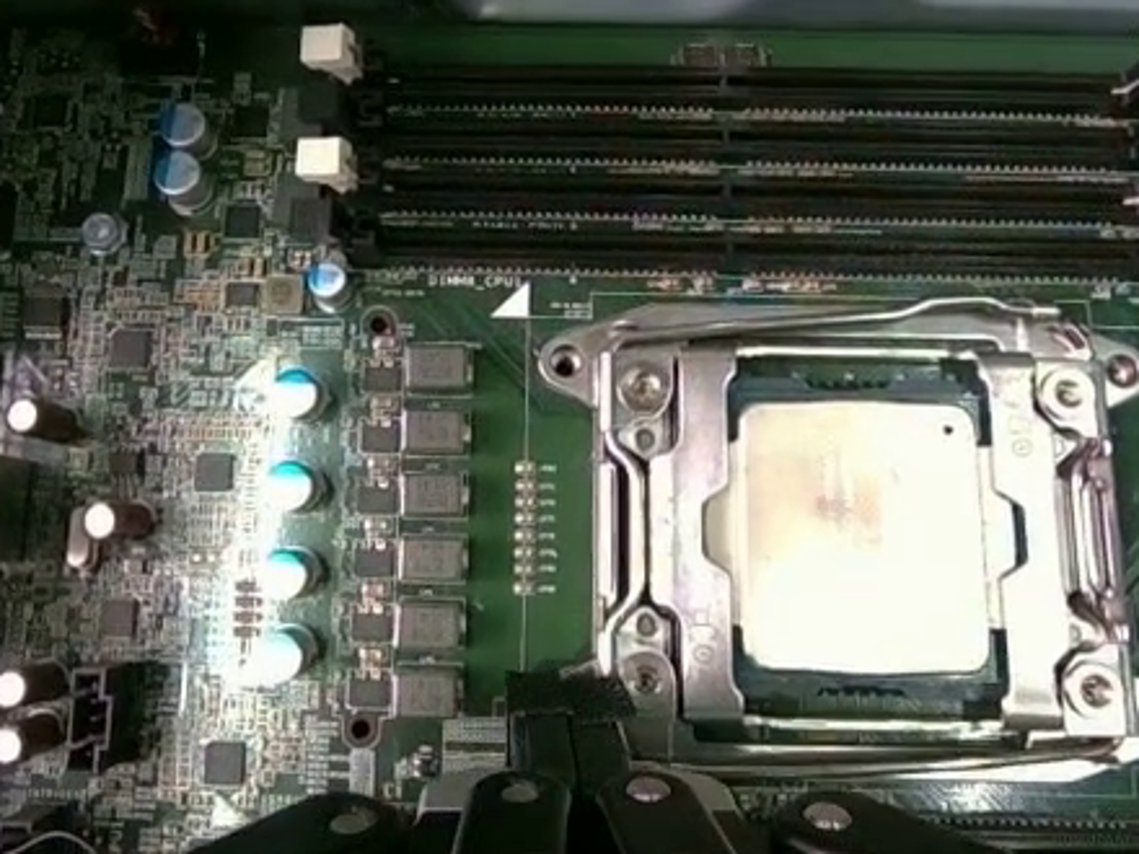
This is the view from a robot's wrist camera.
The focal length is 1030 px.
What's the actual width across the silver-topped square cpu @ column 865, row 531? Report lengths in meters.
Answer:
0.048 m.
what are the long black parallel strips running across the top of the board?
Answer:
they're memory slots for ram sticks.
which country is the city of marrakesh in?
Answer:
morocco
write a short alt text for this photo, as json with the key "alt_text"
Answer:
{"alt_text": "a gripper's black fingers over a green circuit board with a processor in a metal socket frame and long black memory slots"}
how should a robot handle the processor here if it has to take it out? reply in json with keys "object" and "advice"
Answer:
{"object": "processor", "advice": "release the levers and open the metal frame first, then lift it straight up by its edges without touching the contacts underneath"}
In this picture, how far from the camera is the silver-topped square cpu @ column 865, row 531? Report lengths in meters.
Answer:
0.160 m.
